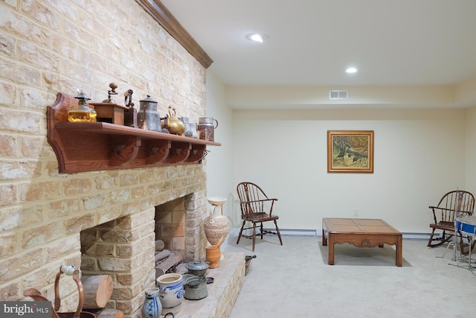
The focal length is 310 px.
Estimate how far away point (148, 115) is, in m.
1.828
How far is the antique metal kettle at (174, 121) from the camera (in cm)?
219.5
